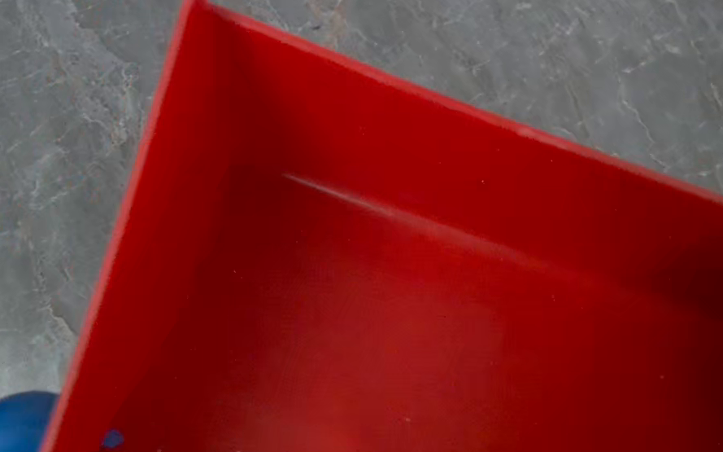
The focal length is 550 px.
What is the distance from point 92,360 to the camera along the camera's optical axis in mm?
87

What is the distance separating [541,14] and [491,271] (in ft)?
0.86

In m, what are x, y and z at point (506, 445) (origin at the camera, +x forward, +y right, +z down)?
(0.153, 0.041, 0.059)

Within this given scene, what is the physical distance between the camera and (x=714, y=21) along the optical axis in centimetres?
40.2

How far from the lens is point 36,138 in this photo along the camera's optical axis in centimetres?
30.0

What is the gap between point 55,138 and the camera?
0.30m

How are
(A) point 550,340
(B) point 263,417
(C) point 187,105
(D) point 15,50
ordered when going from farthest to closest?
(D) point 15,50 > (A) point 550,340 > (B) point 263,417 > (C) point 187,105

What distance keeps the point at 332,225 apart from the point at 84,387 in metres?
0.09

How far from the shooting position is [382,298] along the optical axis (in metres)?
0.16

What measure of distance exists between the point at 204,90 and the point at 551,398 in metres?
0.12

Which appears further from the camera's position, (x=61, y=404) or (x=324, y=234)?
(x=324, y=234)

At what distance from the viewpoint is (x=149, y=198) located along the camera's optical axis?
0.321 feet

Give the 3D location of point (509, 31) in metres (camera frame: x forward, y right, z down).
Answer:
(0.372, 0.091, -0.110)

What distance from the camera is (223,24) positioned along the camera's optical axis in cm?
10.7

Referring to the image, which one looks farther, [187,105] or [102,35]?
[102,35]

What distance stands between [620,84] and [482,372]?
0.28 metres

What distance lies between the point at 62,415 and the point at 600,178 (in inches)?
4.43

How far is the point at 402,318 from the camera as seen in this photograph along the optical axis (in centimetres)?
15.8

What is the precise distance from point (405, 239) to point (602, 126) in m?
0.25

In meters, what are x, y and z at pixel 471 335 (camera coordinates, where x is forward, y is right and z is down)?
(0.160, 0.032, 0.030)

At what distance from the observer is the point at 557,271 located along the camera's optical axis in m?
0.17

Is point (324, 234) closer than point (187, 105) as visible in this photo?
No

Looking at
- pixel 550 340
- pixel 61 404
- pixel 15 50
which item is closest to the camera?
pixel 61 404
